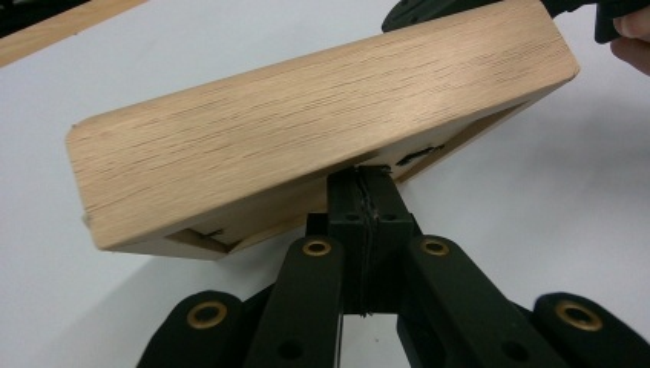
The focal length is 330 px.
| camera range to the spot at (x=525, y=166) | 0.208 meters |
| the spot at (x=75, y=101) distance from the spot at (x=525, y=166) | 0.322 meters |
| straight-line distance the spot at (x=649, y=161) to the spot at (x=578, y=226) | 0.077 meters |
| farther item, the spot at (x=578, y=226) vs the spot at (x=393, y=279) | the spot at (x=578, y=226) |
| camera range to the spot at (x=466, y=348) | 0.047 meters |
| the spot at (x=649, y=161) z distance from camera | 0.208 meters |
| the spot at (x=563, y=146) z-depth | 0.216 meters |
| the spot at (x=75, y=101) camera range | 0.250 meters |
